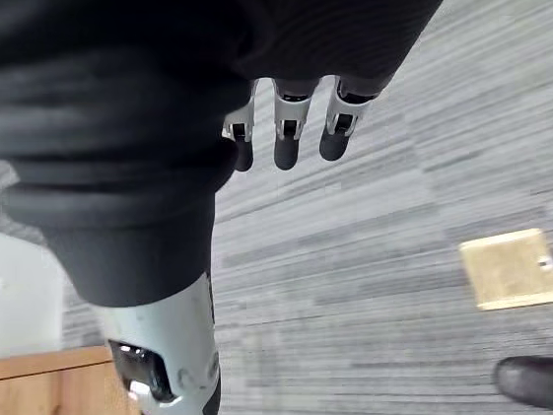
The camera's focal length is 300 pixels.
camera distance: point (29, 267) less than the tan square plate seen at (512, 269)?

no

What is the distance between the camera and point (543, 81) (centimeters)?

Roughly 54.6 cm.

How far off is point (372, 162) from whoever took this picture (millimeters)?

That's 665 mm.

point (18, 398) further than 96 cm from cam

no

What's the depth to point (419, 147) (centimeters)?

It's 62.4 cm away.

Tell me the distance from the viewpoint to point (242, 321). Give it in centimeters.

I'd say 73.6 cm.

